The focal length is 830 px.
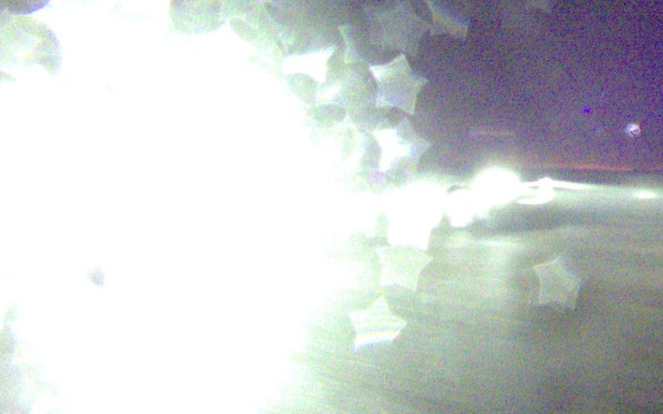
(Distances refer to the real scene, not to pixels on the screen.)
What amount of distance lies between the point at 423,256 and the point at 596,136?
66.2 feet

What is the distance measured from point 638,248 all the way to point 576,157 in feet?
63.9

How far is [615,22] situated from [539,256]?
6426 centimetres

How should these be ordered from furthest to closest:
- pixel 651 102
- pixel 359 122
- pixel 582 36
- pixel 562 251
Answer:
pixel 359 122
pixel 582 36
pixel 651 102
pixel 562 251

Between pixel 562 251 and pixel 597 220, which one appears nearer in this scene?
pixel 562 251

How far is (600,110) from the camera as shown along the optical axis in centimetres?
2882

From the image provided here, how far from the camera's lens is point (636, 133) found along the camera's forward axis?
2778 cm

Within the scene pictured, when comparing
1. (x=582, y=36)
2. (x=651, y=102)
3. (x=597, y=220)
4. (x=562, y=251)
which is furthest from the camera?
(x=582, y=36)

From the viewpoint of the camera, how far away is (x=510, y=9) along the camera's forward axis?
223 feet

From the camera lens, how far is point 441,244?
12.0 meters

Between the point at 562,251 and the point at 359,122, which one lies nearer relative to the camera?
the point at 562,251

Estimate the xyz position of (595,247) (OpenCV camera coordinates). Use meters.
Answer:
(3.56, 0.55, 10.93)

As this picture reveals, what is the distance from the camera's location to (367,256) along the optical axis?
10.9 metres

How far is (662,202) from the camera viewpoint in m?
14.4

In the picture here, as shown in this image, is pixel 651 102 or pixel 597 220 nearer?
pixel 597 220

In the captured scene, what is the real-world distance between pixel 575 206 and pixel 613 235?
3.45 metres

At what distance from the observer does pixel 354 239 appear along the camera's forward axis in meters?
13.0

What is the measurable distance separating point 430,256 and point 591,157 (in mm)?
20209

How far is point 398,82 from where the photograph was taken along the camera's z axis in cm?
6489

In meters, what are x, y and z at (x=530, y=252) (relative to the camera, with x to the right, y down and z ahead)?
(2.62, 0.59, 10.71)

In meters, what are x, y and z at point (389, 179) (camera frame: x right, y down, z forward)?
(1.09, -0.48, 15.00)

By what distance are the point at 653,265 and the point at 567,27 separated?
60.8m

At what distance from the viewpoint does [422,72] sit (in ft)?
206
